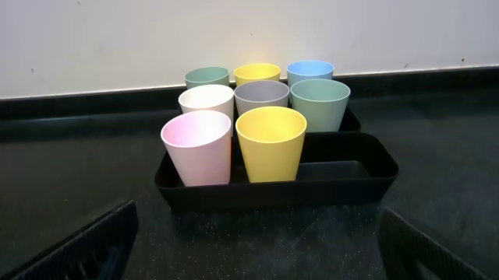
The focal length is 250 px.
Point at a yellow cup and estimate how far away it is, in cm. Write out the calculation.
Location: (270, 127)
Opposite edges: (270, 106), (273, 181)
Size in pixels = sqrt((273 - 270)^2 + (181 - 106)^2) = 75 px
Actual size: about 8.6 cm
Depth = focal length * actual size / size in pixels = 250 * 8.6 / 75 = 28.7 cm
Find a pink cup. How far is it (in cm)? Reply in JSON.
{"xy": [196, 132], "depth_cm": 30.6}
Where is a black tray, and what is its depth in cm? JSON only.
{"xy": [348, 167], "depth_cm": 33.1}
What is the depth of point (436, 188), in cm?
29.4
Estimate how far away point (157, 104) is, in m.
0.498
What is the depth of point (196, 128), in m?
0.305
